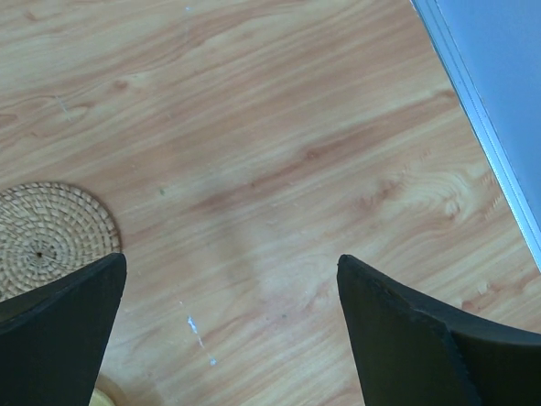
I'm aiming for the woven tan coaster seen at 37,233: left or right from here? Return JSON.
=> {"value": "left"}
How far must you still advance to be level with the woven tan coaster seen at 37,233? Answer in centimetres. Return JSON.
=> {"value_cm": 7.7}
